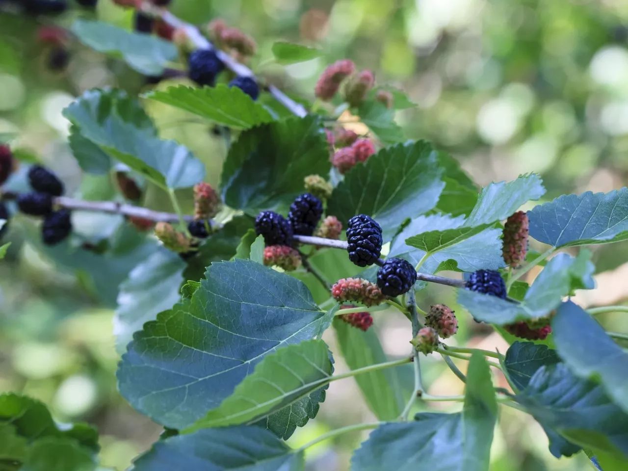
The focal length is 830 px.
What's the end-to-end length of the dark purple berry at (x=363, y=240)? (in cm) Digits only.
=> 1.9
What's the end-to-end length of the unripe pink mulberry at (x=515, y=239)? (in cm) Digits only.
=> 2.0
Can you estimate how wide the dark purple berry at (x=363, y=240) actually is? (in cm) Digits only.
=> 1.3
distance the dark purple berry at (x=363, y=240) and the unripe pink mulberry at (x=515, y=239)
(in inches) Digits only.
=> 2.2
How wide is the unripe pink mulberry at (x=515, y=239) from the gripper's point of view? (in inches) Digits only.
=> 0.3
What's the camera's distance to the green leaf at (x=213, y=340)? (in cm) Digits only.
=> 29.8
